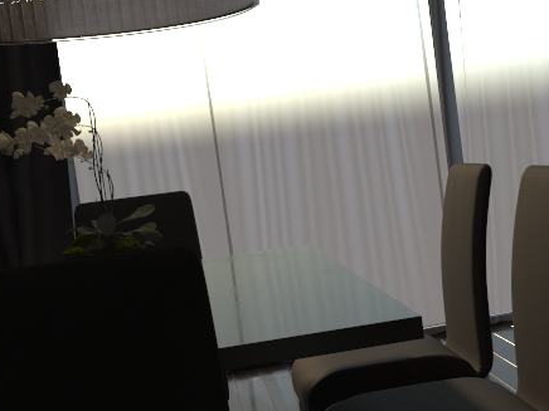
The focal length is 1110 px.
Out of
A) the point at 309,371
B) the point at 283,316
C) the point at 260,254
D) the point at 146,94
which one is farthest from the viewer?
the point at 146,94

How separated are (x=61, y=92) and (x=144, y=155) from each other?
3010 millimetres

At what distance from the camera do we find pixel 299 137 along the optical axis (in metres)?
5.41

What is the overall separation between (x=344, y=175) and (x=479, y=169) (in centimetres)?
261

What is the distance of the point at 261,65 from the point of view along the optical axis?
5407 millimetres

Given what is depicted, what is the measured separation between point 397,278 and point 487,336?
2670 mm

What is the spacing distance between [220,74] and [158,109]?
1.11ft

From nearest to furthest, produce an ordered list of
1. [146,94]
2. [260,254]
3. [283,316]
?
[283,316] < [260,254] < [146,94]

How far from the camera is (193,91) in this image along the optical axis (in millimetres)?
5362

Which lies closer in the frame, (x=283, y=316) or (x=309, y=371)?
(x=283, y=316)

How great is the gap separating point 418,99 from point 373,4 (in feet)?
1.72

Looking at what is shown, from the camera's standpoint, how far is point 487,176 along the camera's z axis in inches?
113

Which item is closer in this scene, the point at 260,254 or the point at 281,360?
the point at 281,360

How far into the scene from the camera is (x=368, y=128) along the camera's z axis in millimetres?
5529

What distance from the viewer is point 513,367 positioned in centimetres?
469

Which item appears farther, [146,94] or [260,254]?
[146,94]

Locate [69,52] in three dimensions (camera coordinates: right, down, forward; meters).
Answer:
(-0.91, -0.70, 5.25)

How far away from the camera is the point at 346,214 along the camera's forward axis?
5.54 meters

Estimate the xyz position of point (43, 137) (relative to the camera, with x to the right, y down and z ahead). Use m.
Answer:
(-0.50, -0.15, 2.53)

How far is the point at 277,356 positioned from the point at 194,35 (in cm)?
363

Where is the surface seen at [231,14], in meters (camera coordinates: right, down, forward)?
(-0.10, -0.48, 2.81)

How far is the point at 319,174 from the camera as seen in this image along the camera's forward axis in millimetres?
5485

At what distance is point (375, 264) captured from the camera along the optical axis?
5555mm
